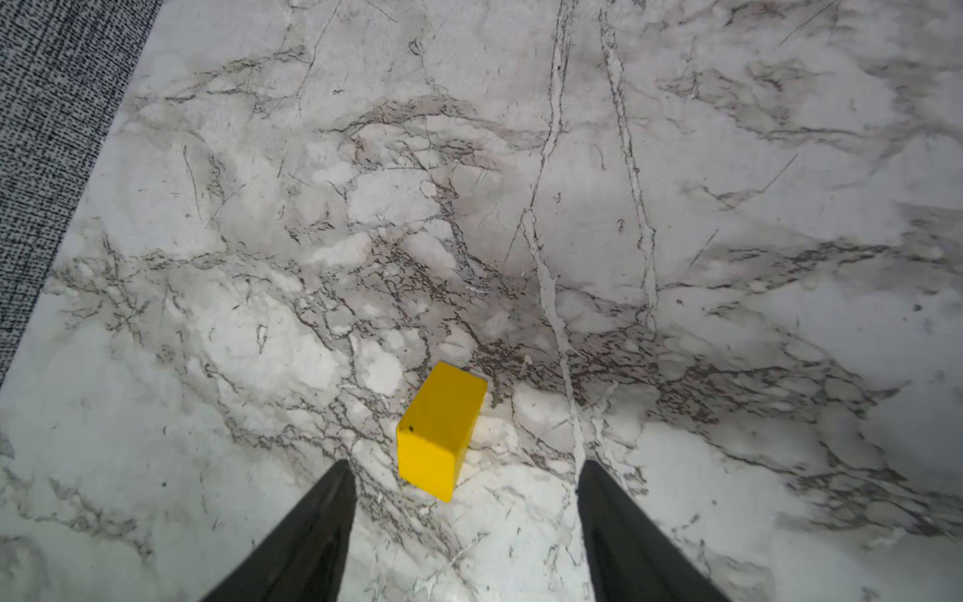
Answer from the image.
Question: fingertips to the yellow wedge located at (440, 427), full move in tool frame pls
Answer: left by 1.1 cm / down by 3.1 cm / forward by 4.6 cm

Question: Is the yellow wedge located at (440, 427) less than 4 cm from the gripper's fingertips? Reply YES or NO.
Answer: NO

